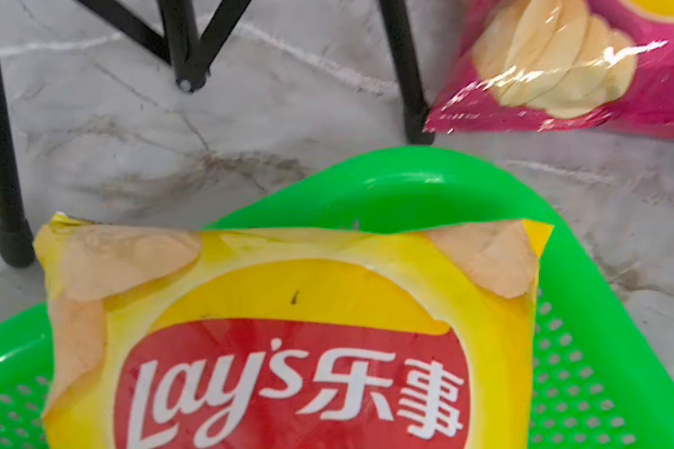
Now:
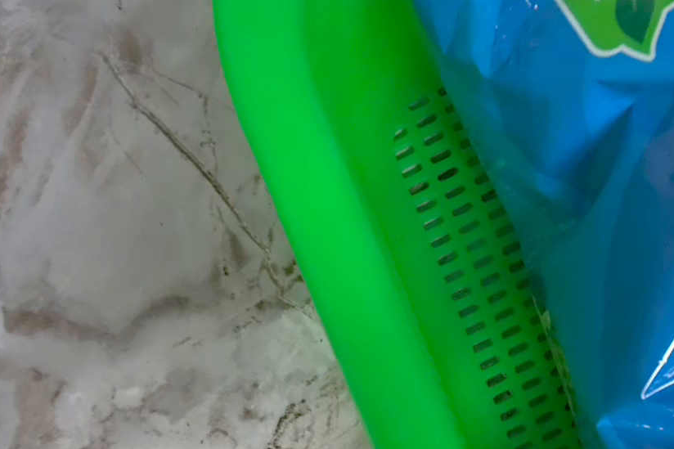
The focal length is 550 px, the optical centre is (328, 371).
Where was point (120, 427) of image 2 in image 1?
out of view
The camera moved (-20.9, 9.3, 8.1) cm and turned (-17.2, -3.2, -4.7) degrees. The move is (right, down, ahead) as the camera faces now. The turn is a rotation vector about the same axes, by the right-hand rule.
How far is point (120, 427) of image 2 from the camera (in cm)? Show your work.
In image 1: out of view, so can't triangulate
Estimated depth ≈ 20.6 cm
